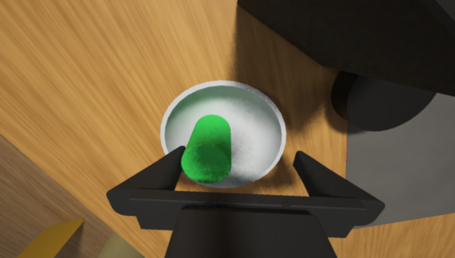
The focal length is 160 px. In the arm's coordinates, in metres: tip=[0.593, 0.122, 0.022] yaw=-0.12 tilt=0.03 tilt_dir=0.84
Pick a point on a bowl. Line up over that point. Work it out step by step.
Bowl: at (243, 120)
Where the gripper would land: (238, 136)
Gap right in the image: about 0.003 m
Gap up in the image: about 0.015 m
Image right, in the arm's axes = (cos(yaw), sin(yaw)) = (cos(-0.12), sin(-0.12)) = (0.993, -0.120)
Image up, in the arm's axes = (-sin(yaw), cos(yaw)) = (0.120, 0.993)
Move = gap right * image right + gap up * image up = 0.003 * (0.993, -0.120) + 0.015 * (0.120, 0.993) = (0.005, 0.015) m
Goal = tip + move = (0.593, 0.122) + (0.005, 0.015) = (0.598, 0.137) m
Distance to move = sqrt(0.005^2 + 0.015^2) = 0.016 m
Lined up already (within 0.02 m)? 0.016 < 0.02, so yes
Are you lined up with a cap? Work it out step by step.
Cap: at (376, 101)
Where the gripper would land: (238, 136)
Gap right in the image: about 0.091 m
Gap up in the image: about 0.041 m
Image right, in the arm's axes = (cos(yaw), sin(yaw)) = (cos(-0.12), sin(-0.12)) = (0.993, -0.120)
Image up, in the arm's axes = (-sin(yaw), cos(yaw)) = (0.120, 0.993)
Move = gap right * image right + gap up * image up = 0.091 * (0.993, -0.120) + 0.041 * (0.120, 0.993) = (0.095, 0.030) m
Goal = tip + move = (0.593, 0.122) + (0.095, 0.030) = (0.688, 0.152) m
Distance to move = sqrt(0.095^2 + 0.030^2) = 0.100 m
Lined up (within 0.02 m)? 0.100 >= 0.02, so no
